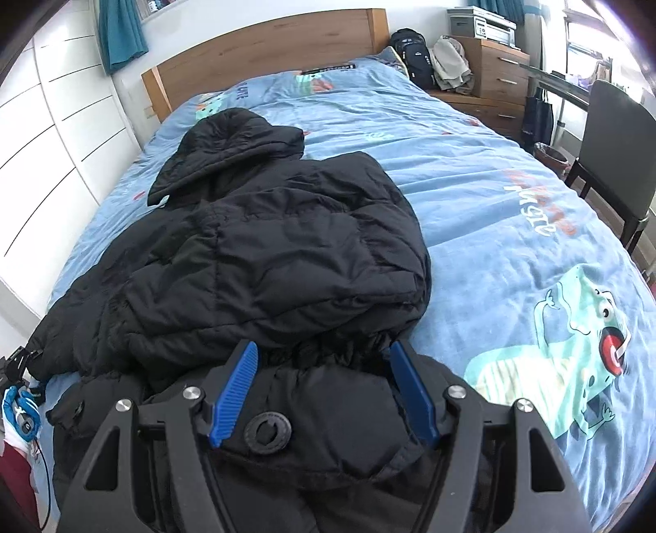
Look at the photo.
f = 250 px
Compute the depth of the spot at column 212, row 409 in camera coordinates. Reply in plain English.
Approximately 2.6 inches.
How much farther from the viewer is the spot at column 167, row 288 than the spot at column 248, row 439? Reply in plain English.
About 3.2 inches.
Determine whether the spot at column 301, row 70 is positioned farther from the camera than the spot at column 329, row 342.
Yes.
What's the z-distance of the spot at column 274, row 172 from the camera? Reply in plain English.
Somewhere near 12.3 inches.
